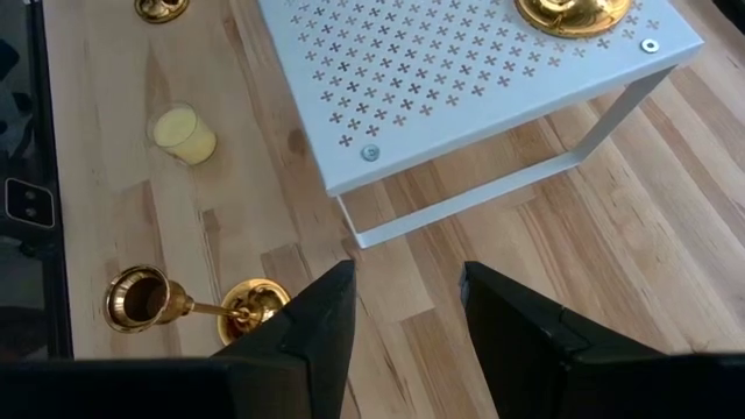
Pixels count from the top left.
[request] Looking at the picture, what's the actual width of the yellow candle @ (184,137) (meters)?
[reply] The yellow candle @ (184,137): about 0.058 meters.
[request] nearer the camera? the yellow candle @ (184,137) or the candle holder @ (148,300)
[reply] Should be the candle holder.
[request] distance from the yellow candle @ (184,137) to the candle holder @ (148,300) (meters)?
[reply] Somewhere around 0.205 meters.
